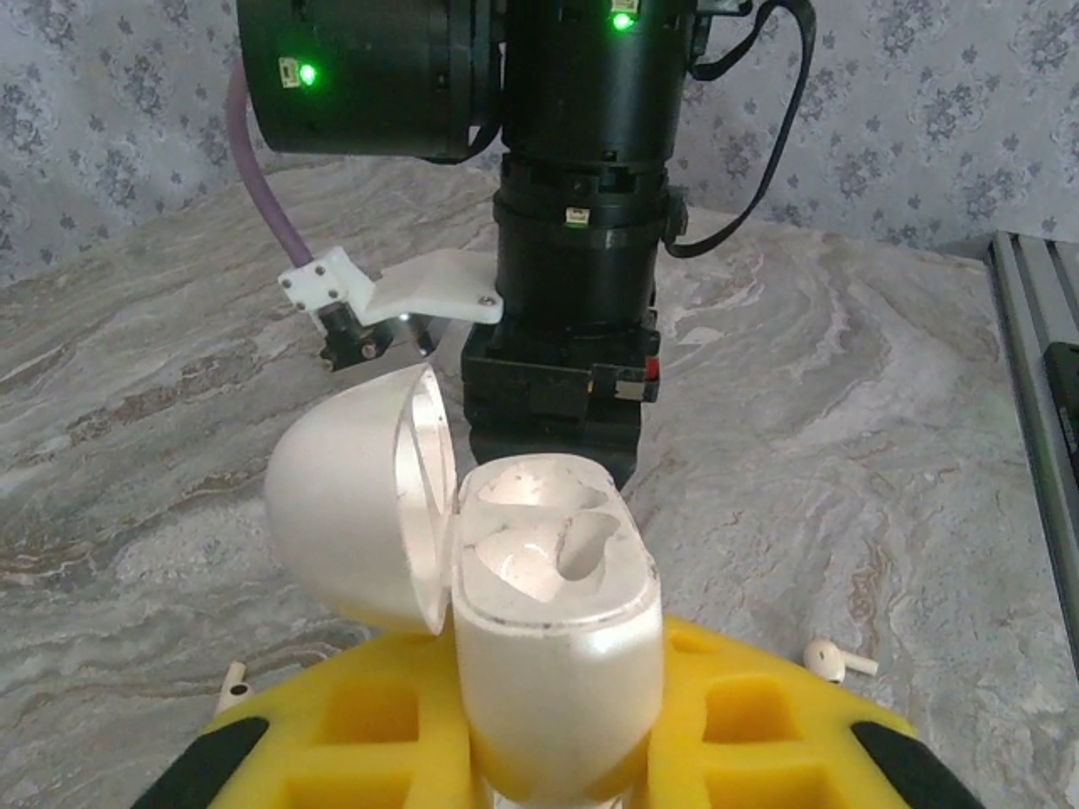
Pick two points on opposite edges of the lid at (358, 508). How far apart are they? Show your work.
Real span ≈ 2.5 cm
Endpoints: (350, 618), (368, 383)
Span in pixels = sqrt((368 - 350)^2 + (618 - 383)^2) = 236 px
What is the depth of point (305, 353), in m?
0.440
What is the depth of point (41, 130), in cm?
52.0
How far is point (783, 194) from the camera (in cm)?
68.6
